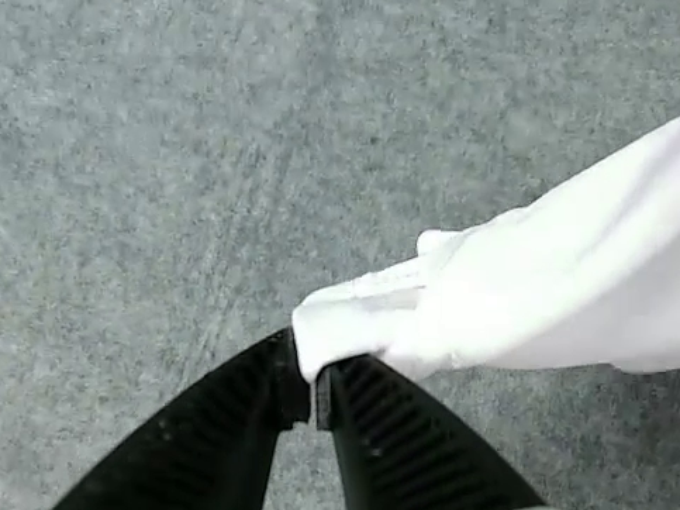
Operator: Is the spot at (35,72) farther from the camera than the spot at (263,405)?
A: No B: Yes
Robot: B: Yes
